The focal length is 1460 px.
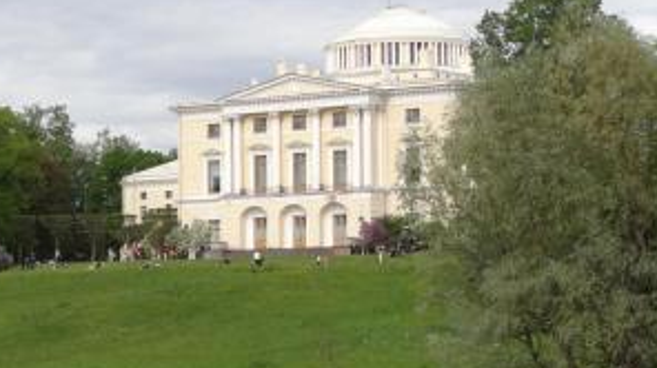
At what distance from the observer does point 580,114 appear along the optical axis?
2139 cm

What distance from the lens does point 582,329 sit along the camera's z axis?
20434 mm

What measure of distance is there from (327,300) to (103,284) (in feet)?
46.5

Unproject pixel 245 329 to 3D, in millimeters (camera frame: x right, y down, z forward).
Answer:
(-2862, 5013, 50224)

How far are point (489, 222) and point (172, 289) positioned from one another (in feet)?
129

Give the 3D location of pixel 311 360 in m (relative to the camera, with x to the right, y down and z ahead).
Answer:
(-0.47, 5.07, 41.95)

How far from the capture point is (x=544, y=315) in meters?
20.9

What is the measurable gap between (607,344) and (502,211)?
2435mm

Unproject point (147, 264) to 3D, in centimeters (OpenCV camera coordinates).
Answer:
(-884, 396, 7103)

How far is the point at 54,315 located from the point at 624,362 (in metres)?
39.2

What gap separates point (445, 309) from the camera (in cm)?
2249

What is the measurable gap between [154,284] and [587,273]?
43219mm

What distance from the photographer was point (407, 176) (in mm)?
22846

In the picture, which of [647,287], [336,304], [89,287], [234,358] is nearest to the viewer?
[647,287]

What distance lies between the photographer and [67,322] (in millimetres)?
55596

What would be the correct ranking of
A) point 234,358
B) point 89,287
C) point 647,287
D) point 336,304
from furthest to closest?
point 89,287, point 336,304, point 234,358, point 647,287

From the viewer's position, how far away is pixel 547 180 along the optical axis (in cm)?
2115

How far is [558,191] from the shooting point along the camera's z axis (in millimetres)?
21001

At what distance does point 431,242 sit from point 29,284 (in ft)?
157

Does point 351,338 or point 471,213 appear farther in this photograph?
point 351,338

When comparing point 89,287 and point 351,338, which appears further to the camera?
point 89,287

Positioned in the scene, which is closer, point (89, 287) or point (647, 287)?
point (647, 287)

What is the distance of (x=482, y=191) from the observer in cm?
2148
